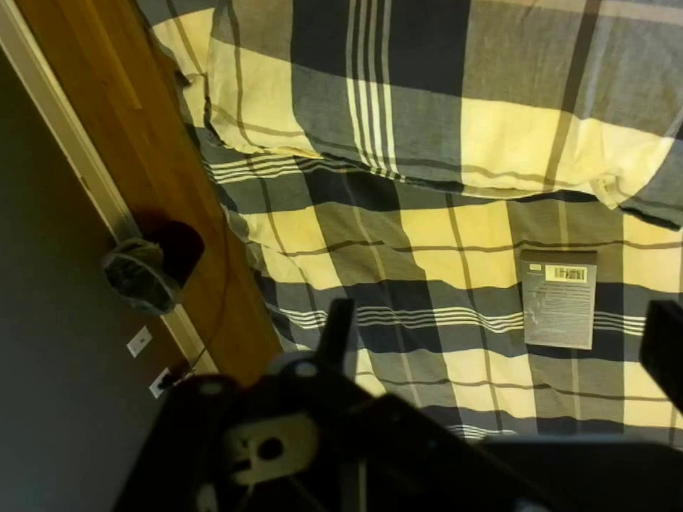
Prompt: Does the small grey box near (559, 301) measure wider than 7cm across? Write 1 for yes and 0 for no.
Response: 1

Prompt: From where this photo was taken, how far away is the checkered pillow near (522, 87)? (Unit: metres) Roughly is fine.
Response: 0.38m.

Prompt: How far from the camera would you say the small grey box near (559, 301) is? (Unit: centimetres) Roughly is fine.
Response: 81cm.

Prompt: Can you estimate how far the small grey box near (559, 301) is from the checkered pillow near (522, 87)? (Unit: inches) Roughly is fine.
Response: 19in.

